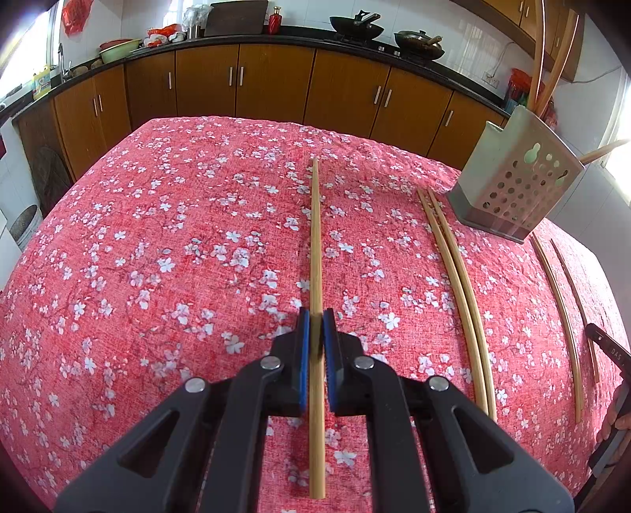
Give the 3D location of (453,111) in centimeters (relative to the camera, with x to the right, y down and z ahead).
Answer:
(78.7, -83.0, 102.0)

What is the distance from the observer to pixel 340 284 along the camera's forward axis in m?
0.151

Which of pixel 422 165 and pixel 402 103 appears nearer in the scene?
pixel 422 165

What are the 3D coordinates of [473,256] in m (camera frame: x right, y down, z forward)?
(0.150, -0.001, 0.195)

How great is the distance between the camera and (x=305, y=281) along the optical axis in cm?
14.8

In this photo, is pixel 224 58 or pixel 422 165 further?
pixel 224 58

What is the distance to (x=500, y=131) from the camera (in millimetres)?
157

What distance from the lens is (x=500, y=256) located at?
20.6cm

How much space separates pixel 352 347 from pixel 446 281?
0.385ft

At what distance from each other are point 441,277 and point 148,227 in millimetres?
227

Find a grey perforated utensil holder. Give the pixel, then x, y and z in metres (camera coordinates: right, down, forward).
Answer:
(517, 185), at (0.207, -0.074, 0.175)

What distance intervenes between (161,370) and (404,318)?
0.144m

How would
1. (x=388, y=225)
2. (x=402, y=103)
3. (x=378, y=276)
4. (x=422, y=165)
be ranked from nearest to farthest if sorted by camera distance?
(x=378, y=276) < (x=388, y=225) < (x=422, y=165) < (x=402, y=103)

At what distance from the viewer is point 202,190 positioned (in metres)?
0.185

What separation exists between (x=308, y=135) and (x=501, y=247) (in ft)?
0.887

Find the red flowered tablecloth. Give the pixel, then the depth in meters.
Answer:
[177,257], 0.140 meters

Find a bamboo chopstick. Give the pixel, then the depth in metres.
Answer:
[315, 236], 0.166 metres

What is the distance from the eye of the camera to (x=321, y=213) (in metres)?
0.190

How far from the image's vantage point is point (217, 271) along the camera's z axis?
140 millimetres

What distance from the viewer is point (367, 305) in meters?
0.144
